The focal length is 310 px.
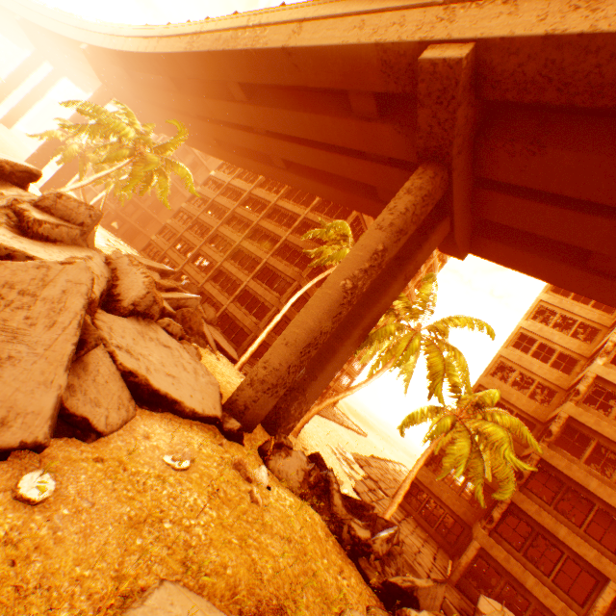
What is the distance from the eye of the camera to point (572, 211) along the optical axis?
1233cm

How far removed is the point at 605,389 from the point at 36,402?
2570 cm

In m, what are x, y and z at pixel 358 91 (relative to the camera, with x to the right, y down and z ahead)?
(2.45, -10.50, 14.96)

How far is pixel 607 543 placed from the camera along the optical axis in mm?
25109

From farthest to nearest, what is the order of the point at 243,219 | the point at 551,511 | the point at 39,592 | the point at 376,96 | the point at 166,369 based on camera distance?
the point at 243,219
the point at 551,511
the point at 376,96
the point at 166,369
the point at 39,592

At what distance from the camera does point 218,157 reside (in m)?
36.8

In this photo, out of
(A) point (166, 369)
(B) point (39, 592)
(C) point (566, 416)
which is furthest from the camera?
(C) point (566, 416)

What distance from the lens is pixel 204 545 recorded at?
532cm

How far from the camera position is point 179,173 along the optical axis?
24172 millimetres

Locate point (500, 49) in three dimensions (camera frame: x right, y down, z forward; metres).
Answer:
(5.96, -8.02, 9.55)

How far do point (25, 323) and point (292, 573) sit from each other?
21.6 ft

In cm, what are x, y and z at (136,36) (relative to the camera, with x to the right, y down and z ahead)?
(-1628, -2577, 2919)

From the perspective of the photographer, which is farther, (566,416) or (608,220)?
(566,416)

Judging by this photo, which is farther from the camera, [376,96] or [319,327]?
[376,96]

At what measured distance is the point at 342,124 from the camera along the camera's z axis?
1730 centimetres

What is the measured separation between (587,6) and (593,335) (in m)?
26.0

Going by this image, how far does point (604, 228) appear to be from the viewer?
11984mm

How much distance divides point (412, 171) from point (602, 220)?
846 cm

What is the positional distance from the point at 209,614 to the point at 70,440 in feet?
12.4

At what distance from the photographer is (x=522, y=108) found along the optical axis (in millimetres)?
11828

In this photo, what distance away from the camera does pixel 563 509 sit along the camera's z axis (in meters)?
27.0

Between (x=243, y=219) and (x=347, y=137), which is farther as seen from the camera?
(x=243, y=219)

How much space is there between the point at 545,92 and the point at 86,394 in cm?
1508
